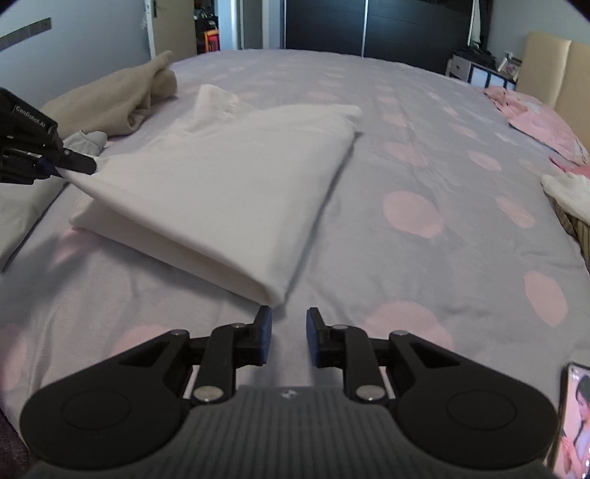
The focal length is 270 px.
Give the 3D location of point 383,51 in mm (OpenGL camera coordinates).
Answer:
(745, 1599, -1721)

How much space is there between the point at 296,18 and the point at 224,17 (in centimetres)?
152.2

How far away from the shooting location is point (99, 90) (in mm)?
399

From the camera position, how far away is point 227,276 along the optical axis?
0.168 meters

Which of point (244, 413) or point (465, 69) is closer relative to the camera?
point (244, 413)

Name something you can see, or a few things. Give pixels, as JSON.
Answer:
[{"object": "white garment", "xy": [236, 177]}]

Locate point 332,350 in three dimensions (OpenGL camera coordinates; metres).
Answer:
(0.014, -0.034, -0.089)

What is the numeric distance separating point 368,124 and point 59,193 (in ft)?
1.635

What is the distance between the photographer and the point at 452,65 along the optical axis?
1.413 metres

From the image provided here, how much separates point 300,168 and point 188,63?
1213 millimetres

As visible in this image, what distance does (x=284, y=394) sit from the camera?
0.187ft

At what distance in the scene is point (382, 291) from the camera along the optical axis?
190 millimetres

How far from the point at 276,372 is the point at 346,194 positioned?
18.3cm

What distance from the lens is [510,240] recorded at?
0.783ft

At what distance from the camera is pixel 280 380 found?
14.7 centimetres

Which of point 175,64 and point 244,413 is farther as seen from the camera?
point 175,64

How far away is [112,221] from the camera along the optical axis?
0.194 metres

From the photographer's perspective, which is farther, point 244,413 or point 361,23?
point 361,23
